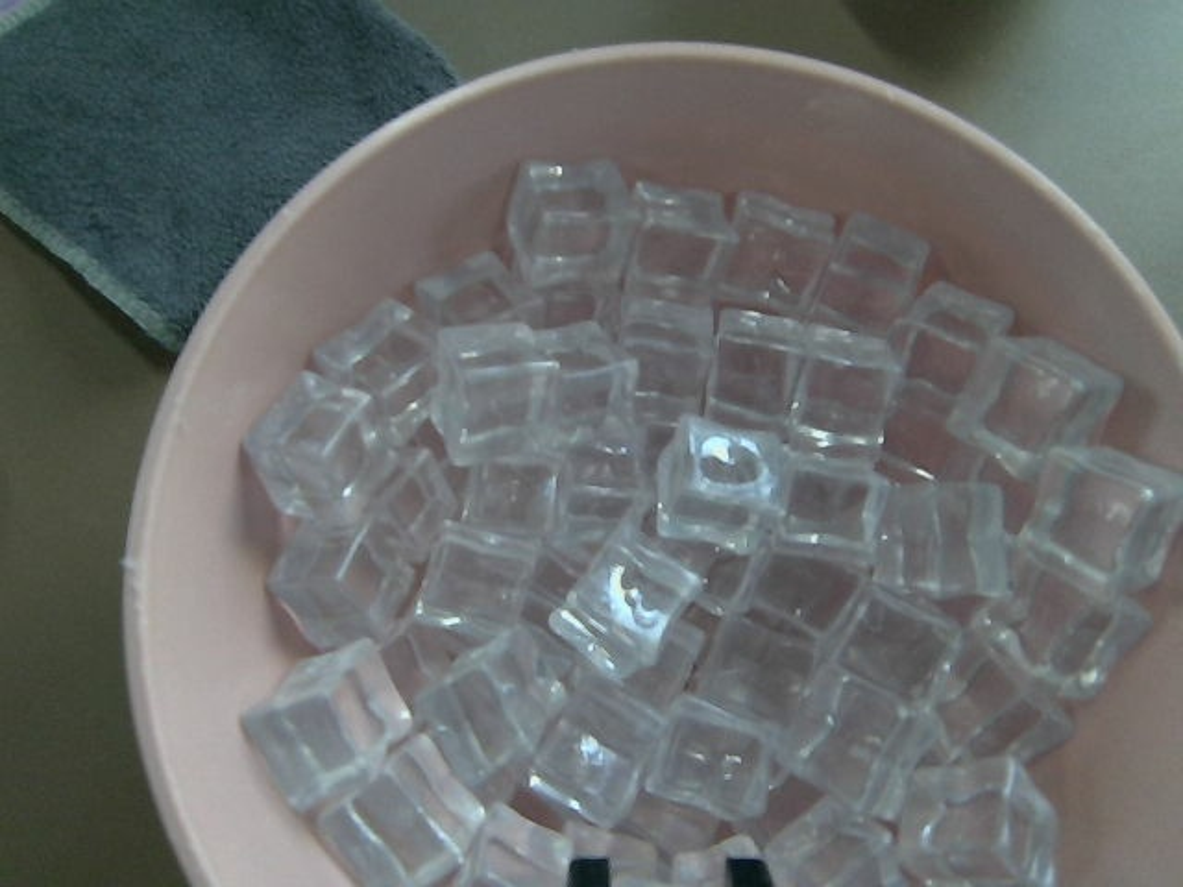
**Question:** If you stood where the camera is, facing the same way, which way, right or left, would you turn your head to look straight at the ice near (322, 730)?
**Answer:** left

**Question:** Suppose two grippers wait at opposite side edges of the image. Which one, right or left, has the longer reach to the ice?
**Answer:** right

